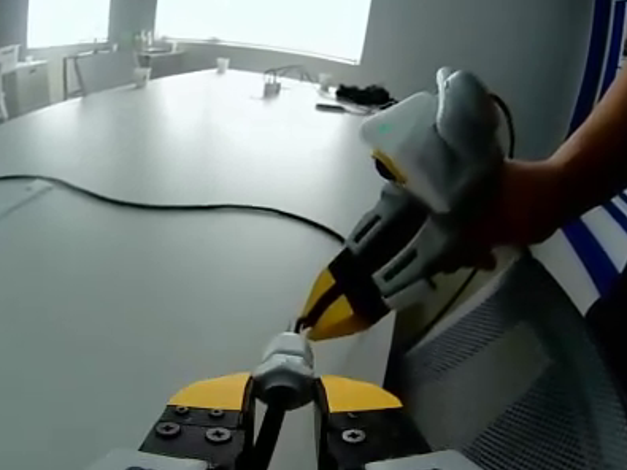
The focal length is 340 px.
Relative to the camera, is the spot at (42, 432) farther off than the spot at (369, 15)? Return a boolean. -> False
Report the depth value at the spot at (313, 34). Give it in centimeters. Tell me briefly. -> About 226.4 cm.
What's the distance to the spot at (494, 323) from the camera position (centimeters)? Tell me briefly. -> 23.8 cm or so.
